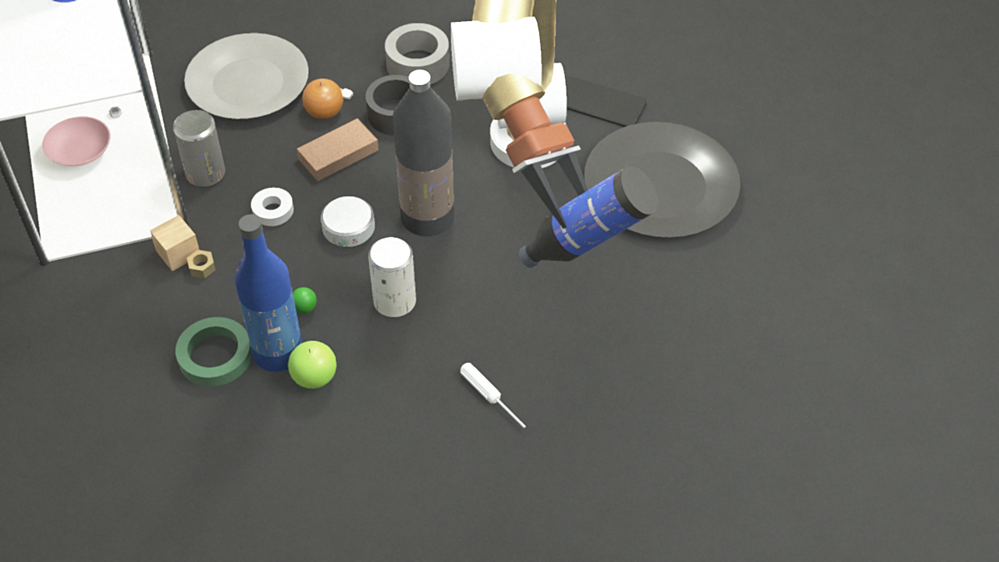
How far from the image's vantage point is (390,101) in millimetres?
2387

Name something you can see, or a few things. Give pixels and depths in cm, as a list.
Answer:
- ball (304, 300): 207.1 cm
- bowl (76, 140): 231.3 cm

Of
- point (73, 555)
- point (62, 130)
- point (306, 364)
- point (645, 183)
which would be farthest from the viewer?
point (62, 130)

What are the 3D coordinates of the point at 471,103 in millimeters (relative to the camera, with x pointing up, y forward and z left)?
(314, 2386, 49)

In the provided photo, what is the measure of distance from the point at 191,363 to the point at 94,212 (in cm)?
37.5

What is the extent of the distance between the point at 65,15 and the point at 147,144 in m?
0.32

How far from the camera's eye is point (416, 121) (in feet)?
6.58

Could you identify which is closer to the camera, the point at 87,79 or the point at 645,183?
the point at 645,183

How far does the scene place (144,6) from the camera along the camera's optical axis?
8.336ft

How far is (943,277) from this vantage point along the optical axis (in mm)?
2148

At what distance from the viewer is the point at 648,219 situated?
221.1cm

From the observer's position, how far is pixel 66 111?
236.2 centimetres

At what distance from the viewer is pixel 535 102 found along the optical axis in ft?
5.72

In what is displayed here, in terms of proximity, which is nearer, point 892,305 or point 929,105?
point 892,305

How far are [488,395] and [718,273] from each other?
1.442ft

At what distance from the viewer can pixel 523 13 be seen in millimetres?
1757

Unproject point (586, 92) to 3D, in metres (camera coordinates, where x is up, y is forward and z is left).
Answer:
(0.334, 2.392, -0.154)

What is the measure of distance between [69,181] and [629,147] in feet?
3.10
